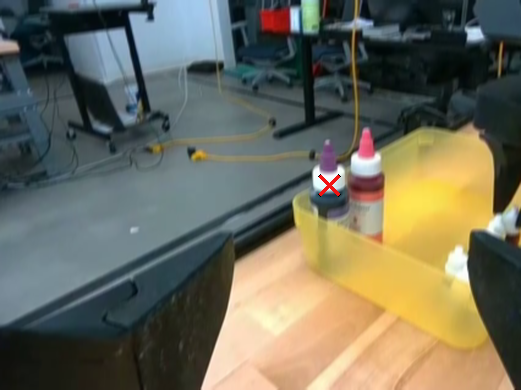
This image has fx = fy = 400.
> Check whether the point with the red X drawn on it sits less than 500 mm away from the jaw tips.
yes
